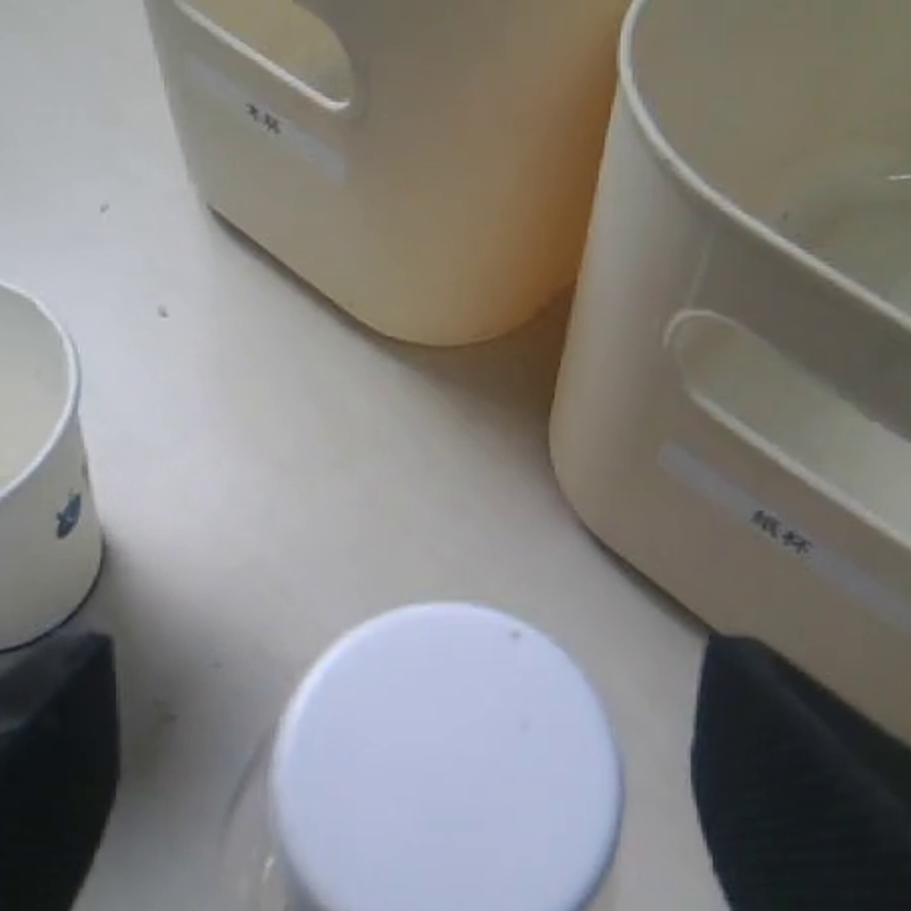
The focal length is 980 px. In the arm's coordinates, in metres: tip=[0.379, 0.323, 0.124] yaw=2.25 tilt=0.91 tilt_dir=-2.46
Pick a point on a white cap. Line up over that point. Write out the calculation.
White cap: at (445, 783)
Where the gripper would land: (413, 701)
Error right in the image ≈ 0.003 m
Error up in the image ≈ -0.012 m
Image right, in the arm's axes = (cos(yaw), sin(yaw)) = (cos(2.25), sin(2.25)) = (-0.628, 0.778)
Image up, in the arm's axes = (-sin(yaw), cos(yaw)) = (-0.778, -0.628)
Move = error right · image right + error up · image up = 0.003 · (-0.628, 0.778) + (-0.012) · (-0.778, -0.628) = (0.007, 0.010) m
Target = tip + move = (0.379, 0.323) + (0.007, 0.010) = (0.386, 0.333) m
Length of the move = √(0.007² + 0.010²) = 0.012 m
Lined up already (within 0.02 m)? 0.012 < 0.02, so yes
